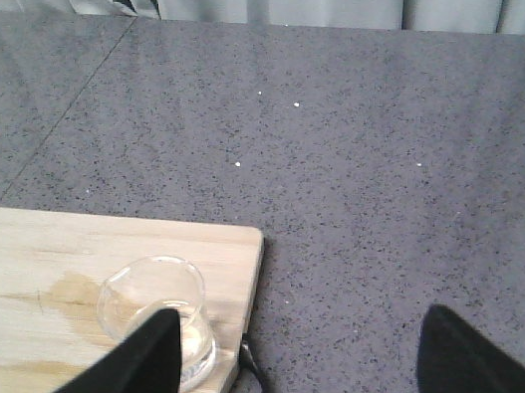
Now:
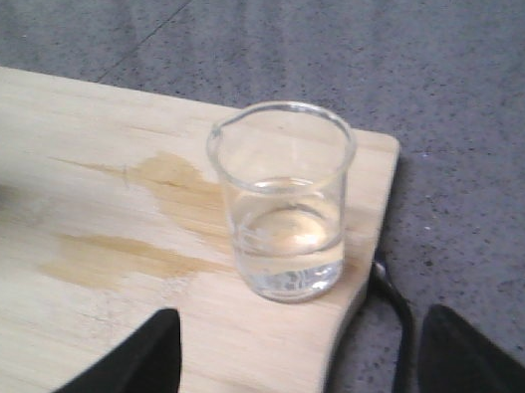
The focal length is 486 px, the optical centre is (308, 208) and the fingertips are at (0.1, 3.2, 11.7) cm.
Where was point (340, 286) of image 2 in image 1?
[215, 373]
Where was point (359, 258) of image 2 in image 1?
[229, 346]
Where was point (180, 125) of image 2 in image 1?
[81, 243]
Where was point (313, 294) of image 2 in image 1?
[195, 384]
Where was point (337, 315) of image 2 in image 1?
out of view
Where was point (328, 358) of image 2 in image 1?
out of view
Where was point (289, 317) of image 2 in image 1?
out of view
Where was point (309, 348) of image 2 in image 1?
out of view
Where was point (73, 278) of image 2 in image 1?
out of view
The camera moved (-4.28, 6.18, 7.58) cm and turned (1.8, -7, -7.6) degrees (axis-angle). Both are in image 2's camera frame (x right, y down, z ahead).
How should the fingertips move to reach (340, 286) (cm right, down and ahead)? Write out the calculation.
In image 1: (215, 373)
Lens distortion: small
Without the rotation = (215, 373) rotated by (-1.8, 7, 7.6) degrees = (253, 377)
Disparity in y = 377 - 286 = 91 px
Pixels from centre = 377 - 208 = 169 px
Depth = (focal length * move down - pixels from centre * move ahead) / disparity = (486 * 6.18 - 169 * 7.58) / 91 = (3003.48 - 1281.02) / 91 = 1722.46 / 91 = 18.9 cm
Right of the camera = (x - centre x) * depth / focal length = (340 - 308) * 18.9 / 486 = 1.2 cm
Down from the camera = (y - centre y) * depth / focal length = (286 - 208) * 18.9 / 486 = 3.0 cm
Offset = (right, down, depth) - fingertips = (1.2, 3.0, 18.9) - (0.1, 3.2, 11.7) = (1.1, -0.2, 7.2) cm
Between the fingers? no
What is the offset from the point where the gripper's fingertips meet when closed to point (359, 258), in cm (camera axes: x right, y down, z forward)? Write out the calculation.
In image 1: (229, 346)
Lens distortion: small
Without the rotation = (229, 346) rotated by (-1.8, 7, 7.6) degrees = (270, 353)
Disparity in y = 353 - 258 = 95 px
Pixels from centre = 353 - 208 = 145 px
Depth = (focal length * move down - pixels from centre * move ahead) / disparity = (486 * 6.18 - 145 * 7.58) / 95 = (3003.48 - 1099.1) / 95 = 1904.38 / 95 = 20.0 cm
Right of the camera = (x - centre x) * depth / focal length = (359 - 308) * 20.0 / 486 = 2.1 cm
Down from the camera = (y - centre y) * depth / focal length = (258 - 208) * 20.0 / 486 = 2.1 cm
Offset = (right, down, depth) - fingertips = (2.1, 2.1, 20.0) - (0.1, 3.2, 11.7) = (2.0, -1.1, 8.3) cm
Between the fingers? no
